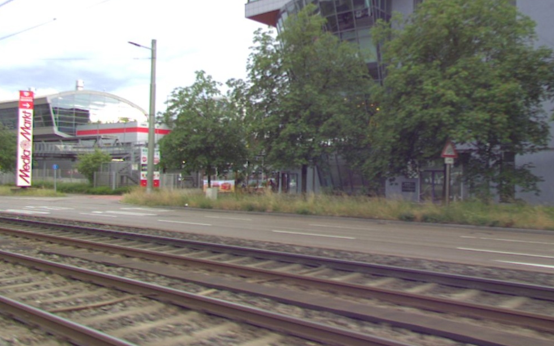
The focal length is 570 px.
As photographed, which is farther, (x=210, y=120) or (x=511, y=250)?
(x=210, y=120)

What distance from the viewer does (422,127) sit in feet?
74.6

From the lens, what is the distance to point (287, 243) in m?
12.9

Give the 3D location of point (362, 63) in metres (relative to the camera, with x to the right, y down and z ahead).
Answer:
(4.58, -5.68, 29.68)

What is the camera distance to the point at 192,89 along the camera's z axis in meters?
35.7

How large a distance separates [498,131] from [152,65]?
28276 millimetres

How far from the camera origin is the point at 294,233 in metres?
17.2

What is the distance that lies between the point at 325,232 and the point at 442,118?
6.36m

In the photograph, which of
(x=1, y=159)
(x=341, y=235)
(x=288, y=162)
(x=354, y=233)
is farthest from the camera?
(x=1, y=159)

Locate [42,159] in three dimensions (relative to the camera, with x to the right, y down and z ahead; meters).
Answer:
(-30.16, -1.72, 76.59)

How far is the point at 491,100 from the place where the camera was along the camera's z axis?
2024 centimetres

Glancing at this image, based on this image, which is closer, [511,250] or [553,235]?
[511,250]

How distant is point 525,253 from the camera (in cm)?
1171

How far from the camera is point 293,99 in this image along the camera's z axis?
27793mm

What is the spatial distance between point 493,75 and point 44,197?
47.2m

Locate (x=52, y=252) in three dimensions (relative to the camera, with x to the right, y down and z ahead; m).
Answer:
(-4.19, 1.45, 11.14)

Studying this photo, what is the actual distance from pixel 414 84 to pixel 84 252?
1535cm

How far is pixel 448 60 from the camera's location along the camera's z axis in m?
23.4

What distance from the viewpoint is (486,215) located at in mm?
19688

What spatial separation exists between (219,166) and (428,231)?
17.3 m

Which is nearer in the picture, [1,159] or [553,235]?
[553,235]

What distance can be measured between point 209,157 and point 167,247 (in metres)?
22.3

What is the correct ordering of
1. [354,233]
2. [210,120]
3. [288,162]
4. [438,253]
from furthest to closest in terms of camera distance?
[210,120], [288,162], [354,233], [438,253]
